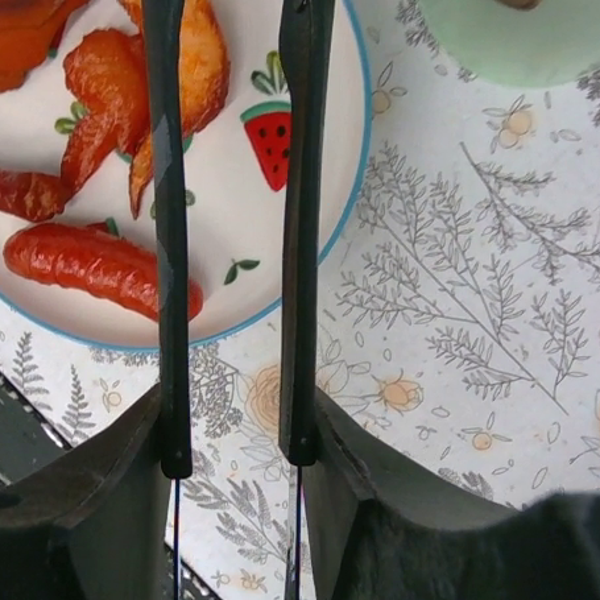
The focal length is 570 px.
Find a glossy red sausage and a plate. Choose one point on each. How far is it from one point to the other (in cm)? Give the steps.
Glossy red sausage: at (65, 256), depth: about 24.8 cm
Plate: at (11, 125), depth: about 26.2 cm
Difference in the image plane: about 6.9 cm
Depth difference = 26.2 - 24.8 = 1.4 cm
Total distance = sqrt(difference in the image plane^2 + depth difference^2) = sqrt(6.9^2 + 1.4^2) = 7.0 cm
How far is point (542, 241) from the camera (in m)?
0.256
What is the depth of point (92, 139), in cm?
25.2
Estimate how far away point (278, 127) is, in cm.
25.0
